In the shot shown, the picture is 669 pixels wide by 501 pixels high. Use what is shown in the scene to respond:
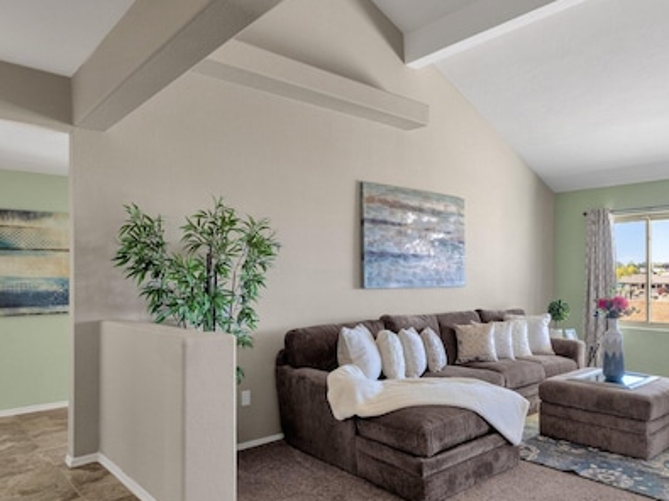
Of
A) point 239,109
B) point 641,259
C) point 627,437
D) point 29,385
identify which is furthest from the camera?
point 641,259

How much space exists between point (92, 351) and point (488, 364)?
126 inches

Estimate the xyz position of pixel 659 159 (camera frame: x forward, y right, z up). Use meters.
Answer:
(5.42, 3.80, 1.07)

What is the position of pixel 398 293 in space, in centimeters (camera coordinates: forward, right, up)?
(494, 67, -44)

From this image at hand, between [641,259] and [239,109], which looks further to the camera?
[641,259]

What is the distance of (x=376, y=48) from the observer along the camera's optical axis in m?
4.78

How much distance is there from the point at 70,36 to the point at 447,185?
3620 mm

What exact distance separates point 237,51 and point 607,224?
4.88m

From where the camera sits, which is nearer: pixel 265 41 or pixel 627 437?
pixel 627 437

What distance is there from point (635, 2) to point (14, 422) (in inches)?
241

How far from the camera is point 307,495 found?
2.95m

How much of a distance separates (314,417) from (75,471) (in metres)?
1.50

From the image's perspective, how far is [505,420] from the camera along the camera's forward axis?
308 cm

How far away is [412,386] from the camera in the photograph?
3.12 meters

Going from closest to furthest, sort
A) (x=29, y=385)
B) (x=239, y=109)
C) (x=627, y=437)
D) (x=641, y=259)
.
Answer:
1. (x=627, y=437)
2. (x=239, y=109)
3. (x=29, y=385)
4. (x=641, y=259)

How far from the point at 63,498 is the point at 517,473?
8.78 feet

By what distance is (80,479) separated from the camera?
321cm

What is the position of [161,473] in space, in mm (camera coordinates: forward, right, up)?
(2628, -851, -1131)

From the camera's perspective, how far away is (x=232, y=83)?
13.4 feet

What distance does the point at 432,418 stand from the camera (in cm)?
278

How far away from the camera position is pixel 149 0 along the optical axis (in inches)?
98.4

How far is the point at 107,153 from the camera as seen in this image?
3.62 meters

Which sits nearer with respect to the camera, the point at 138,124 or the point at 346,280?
the point at 138,124
